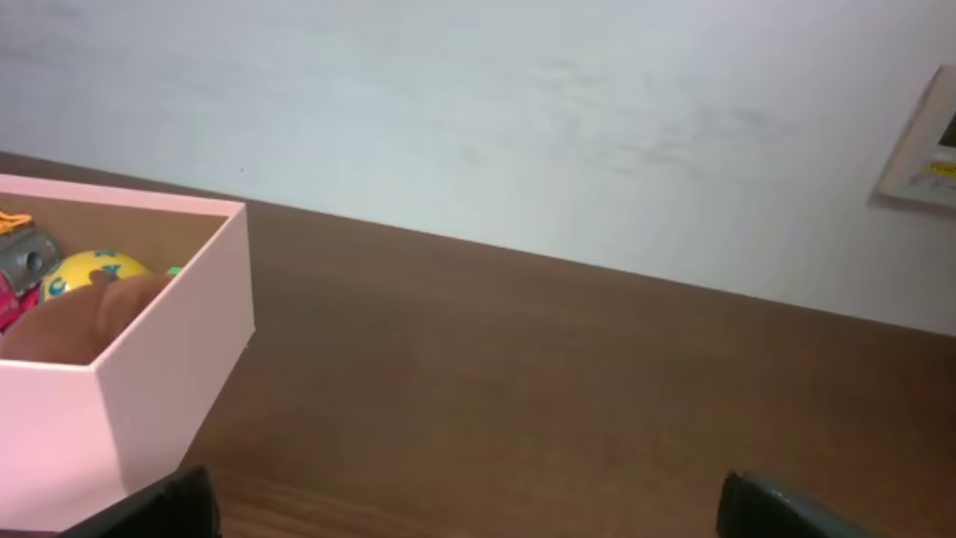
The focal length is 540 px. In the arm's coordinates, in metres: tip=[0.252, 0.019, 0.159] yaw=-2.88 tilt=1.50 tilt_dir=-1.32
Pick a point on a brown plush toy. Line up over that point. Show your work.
Brown plush toy: at (72, 326)
Spot straight below the gripper: below the image
Offset right in the image ≈ -0.196 m
Offset up in the image ≈ 0.165 m
Image right, in the arm's axes = (cos(yaw), sin(yaw)) = (cos(-2.88), sin(-2.88)) = (-0.966, -0.259)
Image up, in the arm's axes = (-sin(yaw), cos(yaw)) = (0.259, -0.966)
Move = offset right * image right + offset up * image up = -0.196 * (-0.966, -0.259) + 0.165 * (0.259, -0.966) = (0.232, -0.109) m
Goal = tip + move = (0.252, 0.019) + (0.232, -0.109) = (0.484, -0.090) m
Length of the move = sqrt(0.232^2 + (-0.109)^2) = 0.256 m
Lined up before the move (within 0.02 m)? 0.256 >= 0.02, so no
